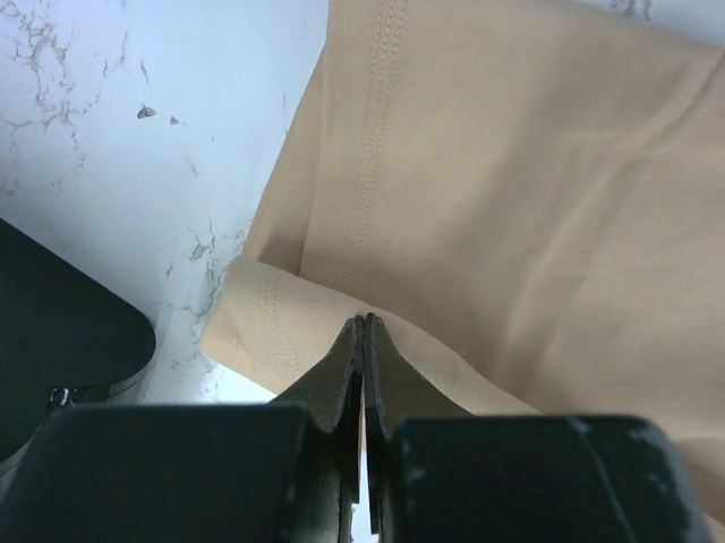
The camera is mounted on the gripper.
In this picture, how far from the camera is the spot at (627, 55)? No need to be exact. Use a full sentence.
Answer:
The spot at (627, 55) appears at a camera distance of 137 millimetres.
Which lies at a shorter distance from the camera: the spot at (158, 208) or the spot at (602, 234)? Use a full sentence.
Answer:
Of the spot at (158, 208) and the spot at (602, 234), the shallower in depth is the spot at (602, 234).
When you look at this picture and think about how far things are from the camera, which would you say is nearer, the spot at (177, 125) or the spot at (638, 172)? Use a full sentence.
Answer:
Of the two, the spot at (177, 125) and the spot at (638, 172), the one nearest the camera is the spot at (638, 172).
